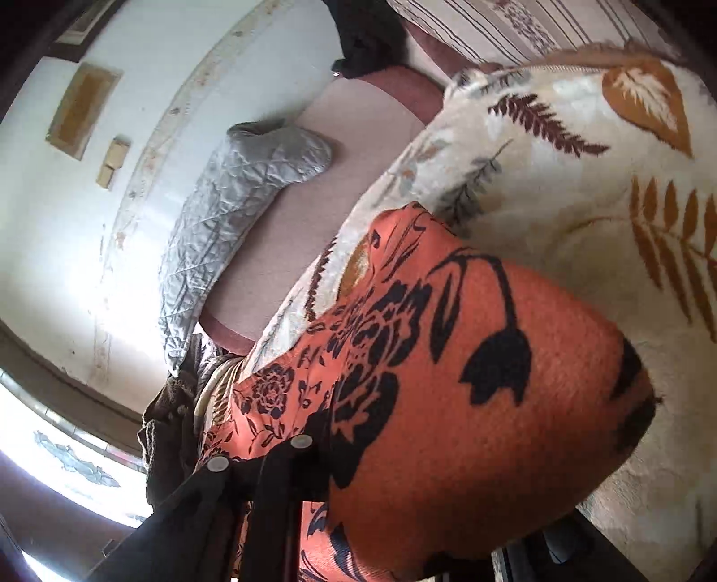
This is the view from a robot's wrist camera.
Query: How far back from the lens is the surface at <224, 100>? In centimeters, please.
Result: Around 52.5 cm.
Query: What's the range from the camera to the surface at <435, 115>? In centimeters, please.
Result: The surface at <435, 115> sits about 43.2 cm away.
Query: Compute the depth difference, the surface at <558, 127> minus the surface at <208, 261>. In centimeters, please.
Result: Looks like -28.8 cm.
